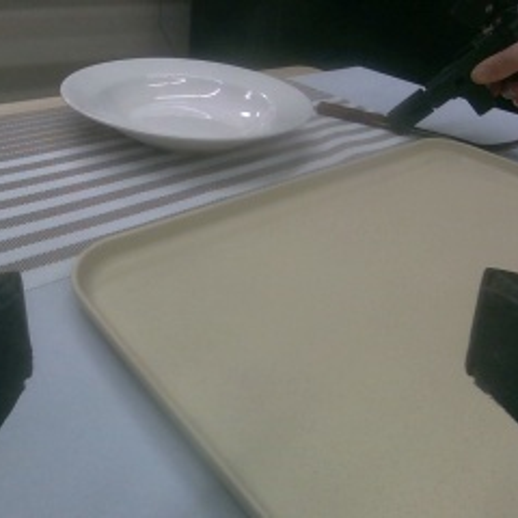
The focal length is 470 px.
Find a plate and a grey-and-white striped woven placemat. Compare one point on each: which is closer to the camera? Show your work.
Plate: pixel (193, 104), depth ≈ 45.3 cm
Grey-and-white striped woven placemat: pixel (33, 182), depth ≈ 31.9 cm
Comparison: 31.9 < 45.3
Closer to the camera: grey-and-white striped woven placemat
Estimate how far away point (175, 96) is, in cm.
45.5
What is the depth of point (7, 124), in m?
0.396
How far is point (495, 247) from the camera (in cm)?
29.5
